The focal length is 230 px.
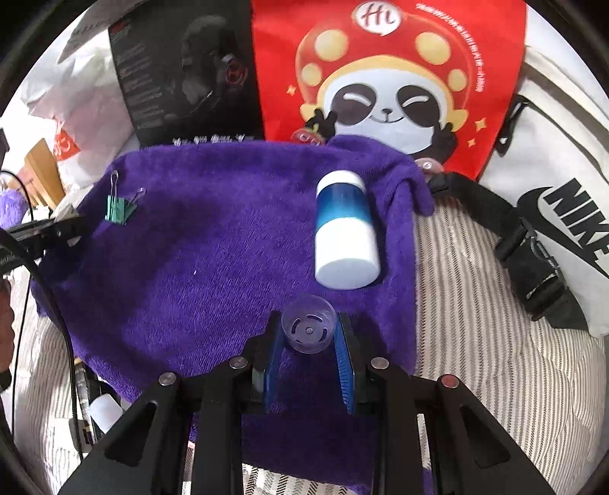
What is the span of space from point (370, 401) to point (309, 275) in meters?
0.093

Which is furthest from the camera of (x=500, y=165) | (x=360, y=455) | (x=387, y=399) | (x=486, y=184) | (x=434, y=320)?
(x=486, y=184)

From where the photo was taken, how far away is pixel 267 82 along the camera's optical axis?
6.43 inches

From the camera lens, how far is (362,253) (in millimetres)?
116

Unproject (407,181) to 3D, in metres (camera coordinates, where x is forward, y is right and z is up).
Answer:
(0.152, 0.071, 0.056)

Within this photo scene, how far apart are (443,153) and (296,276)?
0.176 meters

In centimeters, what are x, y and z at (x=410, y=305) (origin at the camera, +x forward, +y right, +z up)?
(10.2, 4.8, -2.2)

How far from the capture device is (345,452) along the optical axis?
0.088 metres

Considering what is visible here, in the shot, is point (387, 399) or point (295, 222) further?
point (295, 222)

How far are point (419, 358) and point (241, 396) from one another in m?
0.104

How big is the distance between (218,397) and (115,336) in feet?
0.430

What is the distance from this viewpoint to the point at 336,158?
0.171 meters

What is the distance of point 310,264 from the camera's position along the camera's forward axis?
15.2 centimetres

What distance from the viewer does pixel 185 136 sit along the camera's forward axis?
234mm

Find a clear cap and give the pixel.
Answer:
(309, 331)

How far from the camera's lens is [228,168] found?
0.657 feet

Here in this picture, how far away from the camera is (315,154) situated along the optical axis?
175mm

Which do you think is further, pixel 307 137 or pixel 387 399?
pixel 307 137
